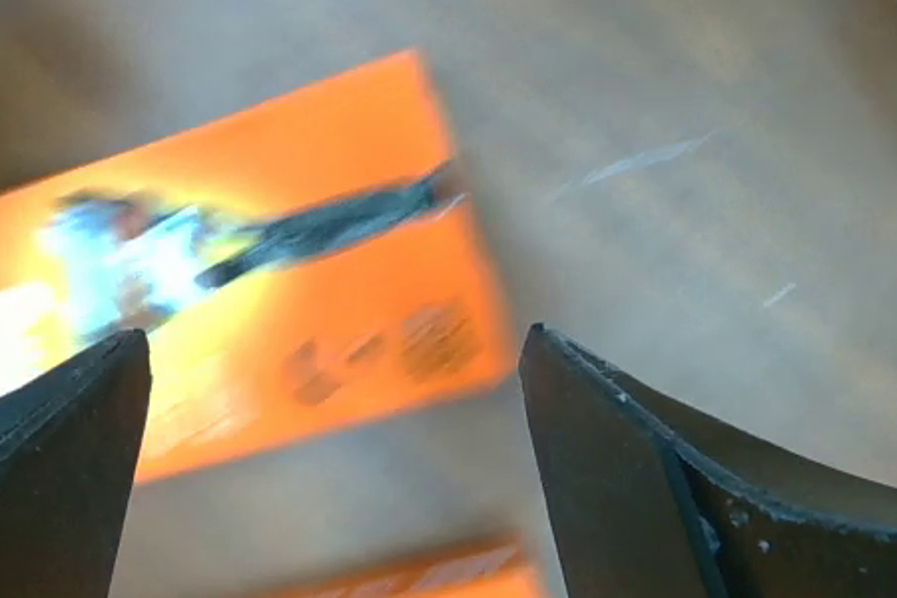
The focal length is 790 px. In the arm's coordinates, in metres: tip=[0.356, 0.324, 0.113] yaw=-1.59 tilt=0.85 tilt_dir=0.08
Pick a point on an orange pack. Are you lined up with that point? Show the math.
Orange pack: pixel (292, 244)
Going straight down, the gripper lands at: (370, 301)
Error right in the image ≈ -0.023 m
Error up in the image ≈ 0.017 m
Image right, in the arm's axes = (cos(yaw), sin(yaw)) = (cos(-1.59), sin(-1.59)) = (-0.019, -1.000)
Image up, in the arm's axes = (-sin(yaw), cos(yaw)) = (1.000, -0.019)
Move = error right × image right + error up × image up = -0.023 × (-0.019, -1.000) + 0.017 × (1.000, -0.019) = (0.017, 0.023) m
Goal = tip + move = (0.356, 0.324) + (0.017, 0.023) = (0.373, 0.347) m
Distance to move = √(0.017² + 0.023²) = 0.029 m
Lined up (within 0.02 m)? 0.029 ≥ 0.02, so no
